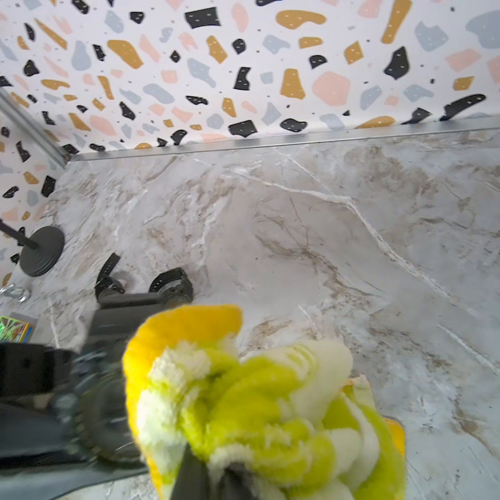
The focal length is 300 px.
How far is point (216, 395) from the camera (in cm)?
8.5
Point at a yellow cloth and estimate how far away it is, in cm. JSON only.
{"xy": [230, 398], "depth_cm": 8.3}
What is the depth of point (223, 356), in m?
0.093
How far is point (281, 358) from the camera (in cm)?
9.4
